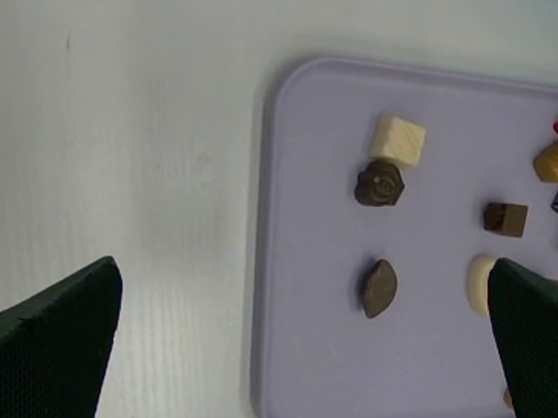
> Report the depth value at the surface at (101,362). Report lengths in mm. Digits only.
139
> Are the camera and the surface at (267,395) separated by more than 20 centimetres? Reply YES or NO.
YES
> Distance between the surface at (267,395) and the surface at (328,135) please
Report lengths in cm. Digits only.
14.6
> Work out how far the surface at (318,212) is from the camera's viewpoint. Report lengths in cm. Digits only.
33.2
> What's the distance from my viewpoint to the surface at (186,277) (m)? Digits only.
0.313
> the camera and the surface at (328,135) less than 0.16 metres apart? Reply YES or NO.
NO
